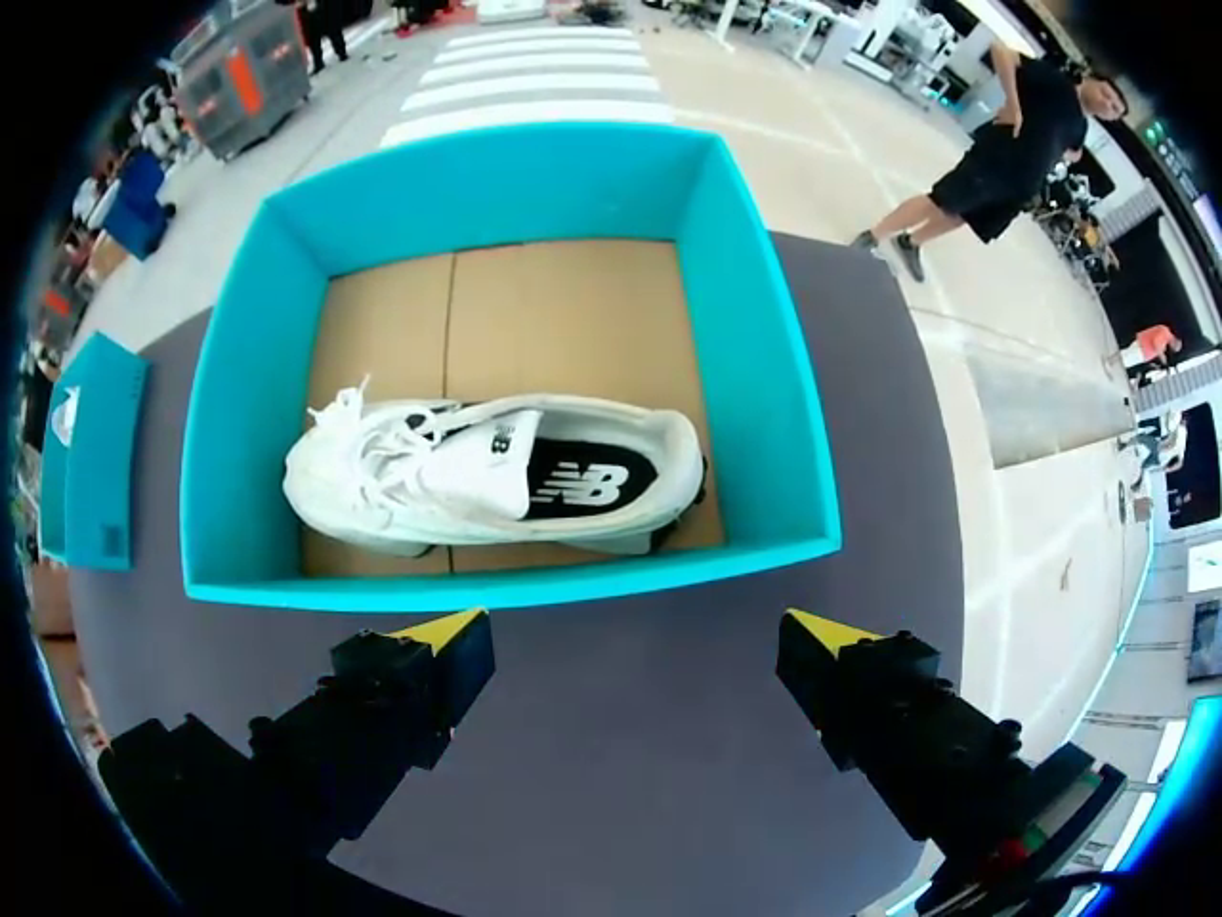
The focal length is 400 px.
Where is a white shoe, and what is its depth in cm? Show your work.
Pixel: (497, 474)
Opposite edges: (492, 544), (496, 400)
Apparent size = sqrt((496 - 492)^2 + (544 - 400)^2) = 144 px
True size: about 7.2 cm
Depth = focal length * true size / apparent size = 400 * 7.2 / 144 = 20.0 cm
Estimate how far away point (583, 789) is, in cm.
25.3
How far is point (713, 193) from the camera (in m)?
0.246
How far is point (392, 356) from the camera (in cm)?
28.5
